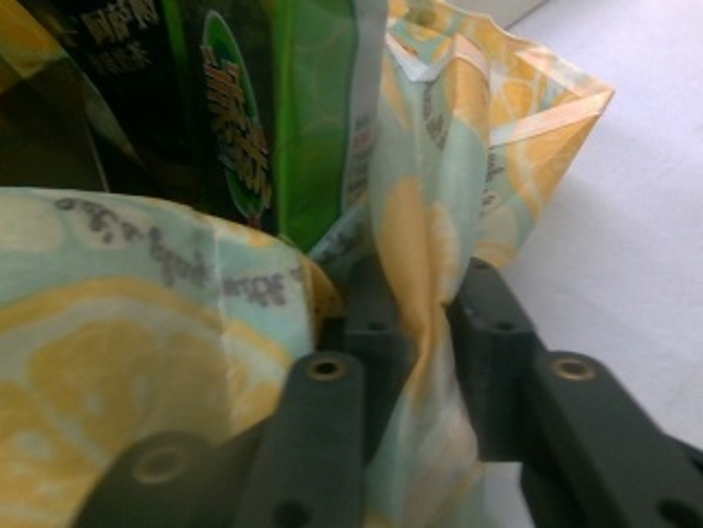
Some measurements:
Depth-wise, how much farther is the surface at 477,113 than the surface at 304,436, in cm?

About 3.9 cm.

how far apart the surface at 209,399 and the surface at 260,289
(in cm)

I get 1.8 cm.

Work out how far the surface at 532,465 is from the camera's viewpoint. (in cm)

Maybe 7.0 cm.

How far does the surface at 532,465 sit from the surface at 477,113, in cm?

Straight line: 6.6 cm.

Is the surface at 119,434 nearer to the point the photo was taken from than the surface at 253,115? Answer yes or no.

yes

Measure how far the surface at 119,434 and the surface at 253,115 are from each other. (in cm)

Roughly 5.9 cm.

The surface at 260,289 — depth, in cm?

7.7 cm.

